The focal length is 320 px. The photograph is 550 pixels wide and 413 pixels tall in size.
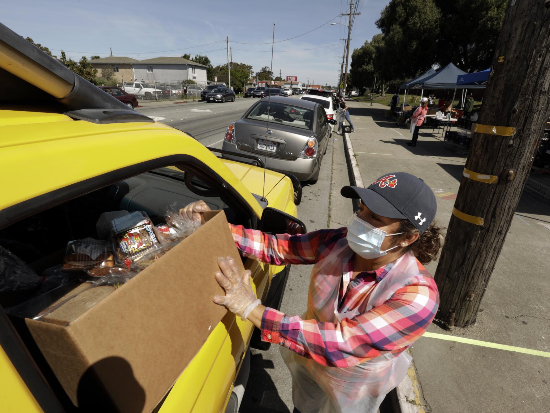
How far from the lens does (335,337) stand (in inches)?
51.7

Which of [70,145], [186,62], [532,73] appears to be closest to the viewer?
[70,145]

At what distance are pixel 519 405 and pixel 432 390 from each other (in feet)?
1.99

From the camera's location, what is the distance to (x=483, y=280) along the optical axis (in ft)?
9.37

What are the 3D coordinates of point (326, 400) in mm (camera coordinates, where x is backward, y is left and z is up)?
(-1855, -300, -1133)

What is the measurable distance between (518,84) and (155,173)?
111 inches

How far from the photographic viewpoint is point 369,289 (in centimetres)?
149

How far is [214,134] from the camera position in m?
12.0

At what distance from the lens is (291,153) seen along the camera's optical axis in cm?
609

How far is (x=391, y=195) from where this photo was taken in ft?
4.78

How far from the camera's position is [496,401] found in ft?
7.83

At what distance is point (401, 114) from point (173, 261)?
2108 centimetres

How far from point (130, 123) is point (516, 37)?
265 centimetres

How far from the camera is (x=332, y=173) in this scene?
8.72m

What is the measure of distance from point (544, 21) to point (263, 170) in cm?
230

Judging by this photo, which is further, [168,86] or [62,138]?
[168,86]

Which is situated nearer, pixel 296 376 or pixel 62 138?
pixel 62 138

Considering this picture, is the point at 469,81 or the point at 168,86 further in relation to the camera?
the point at 168,86

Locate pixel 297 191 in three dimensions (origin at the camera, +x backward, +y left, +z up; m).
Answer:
(-3.35, -0.24, 0.16)

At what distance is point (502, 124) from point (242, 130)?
442cm

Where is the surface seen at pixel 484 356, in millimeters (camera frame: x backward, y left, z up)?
(-2797, -1836, -1313)

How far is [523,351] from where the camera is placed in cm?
287

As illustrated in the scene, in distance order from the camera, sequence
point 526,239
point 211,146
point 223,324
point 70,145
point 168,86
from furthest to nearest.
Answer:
point 168,86, point 211,146, point 526,239, point 223,324, point 70,145
